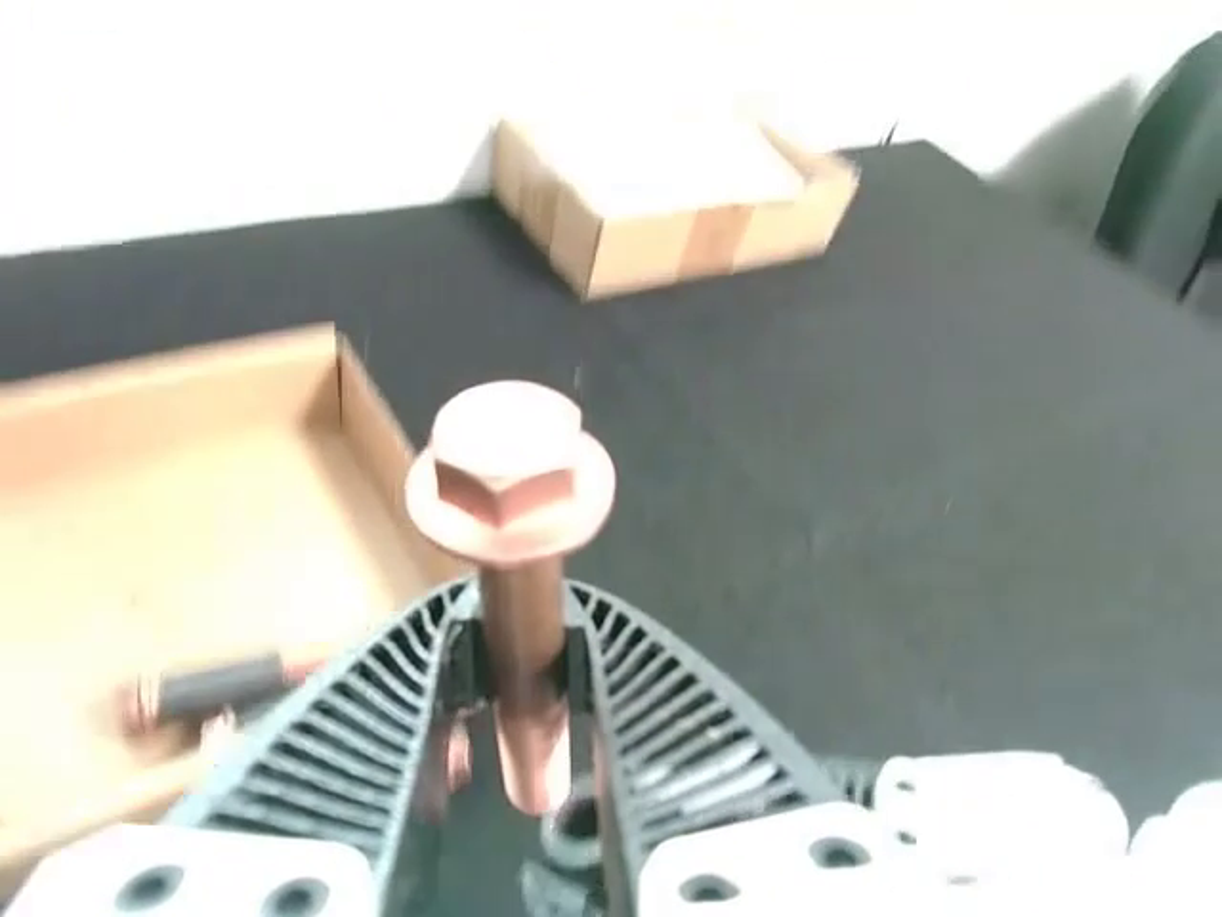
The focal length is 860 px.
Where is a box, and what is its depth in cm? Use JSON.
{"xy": [634, 224], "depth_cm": 51.8}
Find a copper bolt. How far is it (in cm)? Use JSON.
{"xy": [510, 486], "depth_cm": 9.3}
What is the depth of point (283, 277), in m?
0.48
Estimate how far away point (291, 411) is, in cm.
39.6
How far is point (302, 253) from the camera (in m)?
0.50
